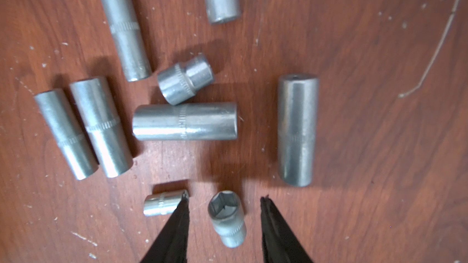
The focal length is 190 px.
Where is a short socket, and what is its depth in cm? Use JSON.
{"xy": [227, 222], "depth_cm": 9.3}
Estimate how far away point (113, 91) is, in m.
0.096
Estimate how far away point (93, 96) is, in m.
0.085
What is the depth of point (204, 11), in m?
0.083
